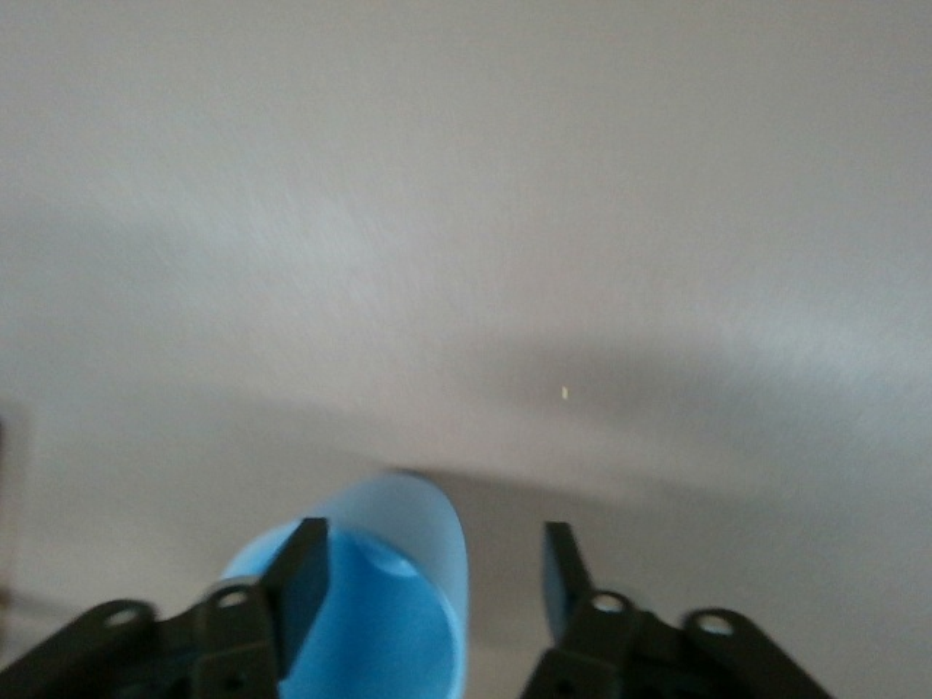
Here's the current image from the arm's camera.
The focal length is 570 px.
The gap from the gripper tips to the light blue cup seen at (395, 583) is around eleven centimetres.
